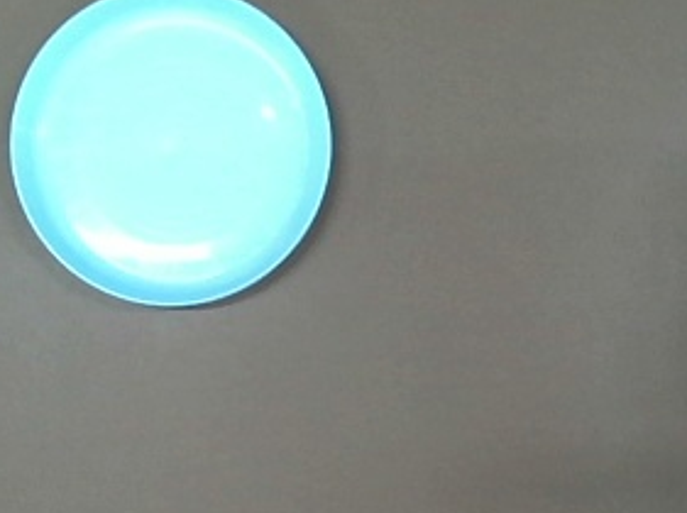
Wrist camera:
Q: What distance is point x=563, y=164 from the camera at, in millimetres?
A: Close to 579 millimetres.
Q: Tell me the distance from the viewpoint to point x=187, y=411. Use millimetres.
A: I'd say 561 millimetres.
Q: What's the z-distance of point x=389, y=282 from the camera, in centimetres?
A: Somewhere near 57.0 centimetres.
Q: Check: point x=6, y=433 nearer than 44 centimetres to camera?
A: no
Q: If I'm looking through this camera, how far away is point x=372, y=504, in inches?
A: Roughly 21.9 inches from the viewpoint.
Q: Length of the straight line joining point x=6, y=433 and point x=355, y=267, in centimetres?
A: 23.2 centimetres
